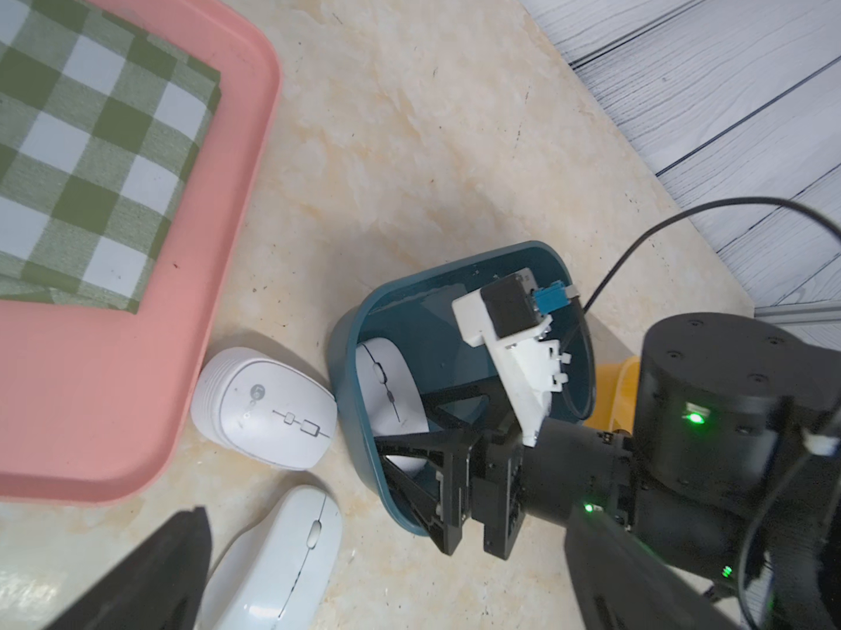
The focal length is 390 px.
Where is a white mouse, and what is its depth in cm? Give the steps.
Location: (267, 584)
Opposite edges: (231, 544), (324, 591)
Size in the image = sqrt((324 - 231)**2 + (591 - 544)**2) = 104 px
Real size ~ 6.6 cm
Distance from the camera = focal length * real size / size in the image = 390 * 6.6 / 104 = 24.8 cm
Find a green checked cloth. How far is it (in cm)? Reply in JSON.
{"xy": [7, 122], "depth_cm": 19.7}
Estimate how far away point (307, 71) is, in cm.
31.3
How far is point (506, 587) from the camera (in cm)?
36.9
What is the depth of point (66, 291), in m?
0.20
